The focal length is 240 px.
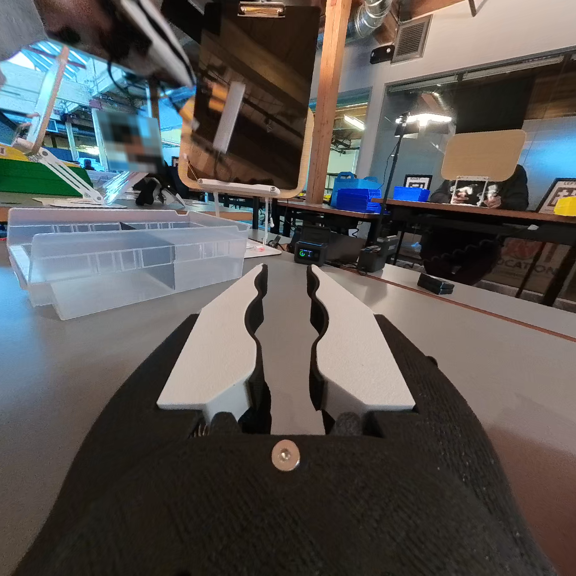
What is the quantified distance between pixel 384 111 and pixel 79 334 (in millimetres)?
4614

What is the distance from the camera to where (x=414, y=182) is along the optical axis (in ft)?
7.81

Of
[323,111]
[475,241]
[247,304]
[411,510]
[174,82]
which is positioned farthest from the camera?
[323,111]

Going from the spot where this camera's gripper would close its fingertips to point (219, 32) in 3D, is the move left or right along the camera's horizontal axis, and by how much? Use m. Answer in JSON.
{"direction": "left", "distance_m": 0.172}

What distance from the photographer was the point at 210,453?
1.98 inches

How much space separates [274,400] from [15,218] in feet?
1.49

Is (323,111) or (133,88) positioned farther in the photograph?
(133,88)

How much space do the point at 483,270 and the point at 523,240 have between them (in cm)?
184.0

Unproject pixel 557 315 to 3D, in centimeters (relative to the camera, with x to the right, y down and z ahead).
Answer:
(50.4, 5.2, 45.1)

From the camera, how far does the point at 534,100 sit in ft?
8.68

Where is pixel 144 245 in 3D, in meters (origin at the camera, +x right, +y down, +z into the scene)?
(-0.184, -0.055, 0.309)

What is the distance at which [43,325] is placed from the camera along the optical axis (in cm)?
26.8

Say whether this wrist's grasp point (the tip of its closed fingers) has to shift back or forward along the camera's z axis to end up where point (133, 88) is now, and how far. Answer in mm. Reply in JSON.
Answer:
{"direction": "forward", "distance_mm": 4571}

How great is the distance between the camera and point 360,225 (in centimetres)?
315.3

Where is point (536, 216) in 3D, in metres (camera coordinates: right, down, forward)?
(1.242, -0.357, 1.207)

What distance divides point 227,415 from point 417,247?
441.6cm

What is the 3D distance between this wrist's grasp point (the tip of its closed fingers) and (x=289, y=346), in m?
0.15

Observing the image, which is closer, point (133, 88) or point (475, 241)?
point (475, 241)

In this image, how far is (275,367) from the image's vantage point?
0.24 metres

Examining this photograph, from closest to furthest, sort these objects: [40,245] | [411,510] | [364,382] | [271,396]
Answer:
[411,510] < [364,382] < [271,396] < [40,245]

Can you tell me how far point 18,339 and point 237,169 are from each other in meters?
0.54

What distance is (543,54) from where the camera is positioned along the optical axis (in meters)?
2.46

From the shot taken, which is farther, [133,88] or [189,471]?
[133,88]

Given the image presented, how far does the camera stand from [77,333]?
261 mm

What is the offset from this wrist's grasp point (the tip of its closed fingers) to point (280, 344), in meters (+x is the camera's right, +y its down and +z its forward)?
(-0.008, 0.079, 0.127)

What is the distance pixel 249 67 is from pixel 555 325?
84.6 centimetres

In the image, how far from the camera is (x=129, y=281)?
0.32 meters
